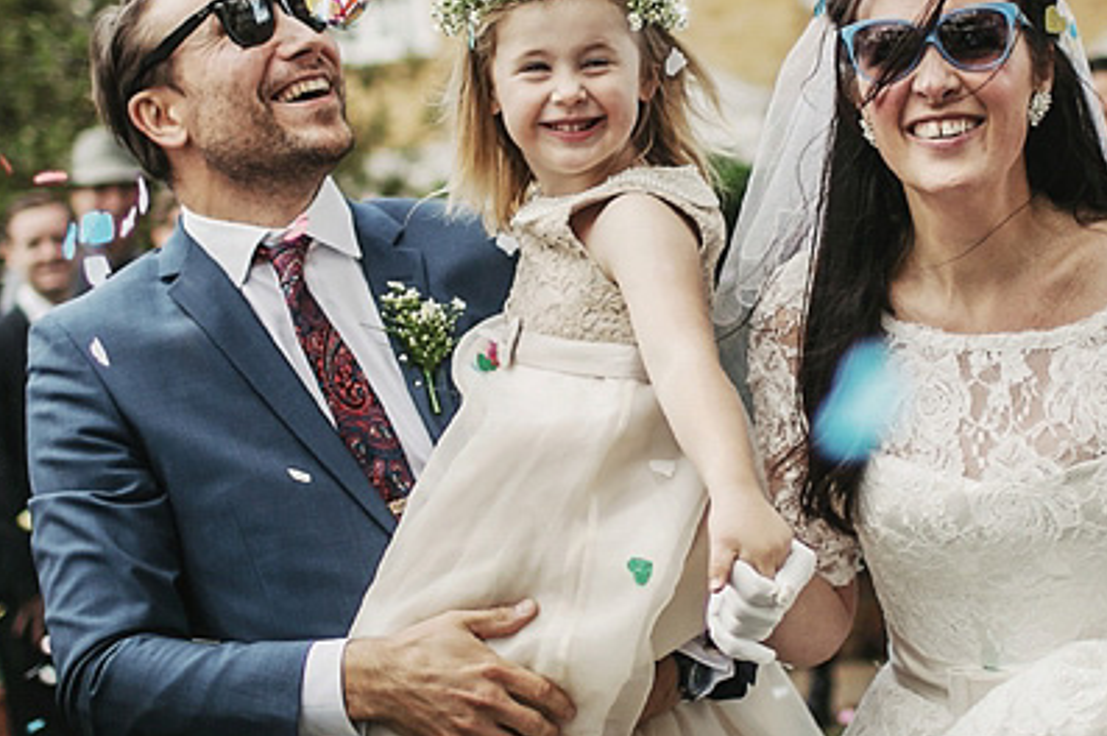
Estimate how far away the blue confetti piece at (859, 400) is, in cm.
286.9
